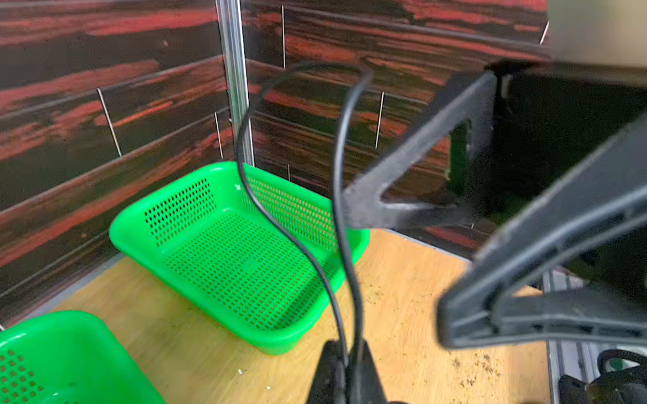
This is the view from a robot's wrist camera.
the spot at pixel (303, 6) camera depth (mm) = 544
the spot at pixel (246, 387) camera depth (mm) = 420
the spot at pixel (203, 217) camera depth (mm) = 634
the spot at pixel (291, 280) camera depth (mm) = 543
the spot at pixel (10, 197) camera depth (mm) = 428
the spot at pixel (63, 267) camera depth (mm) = 523
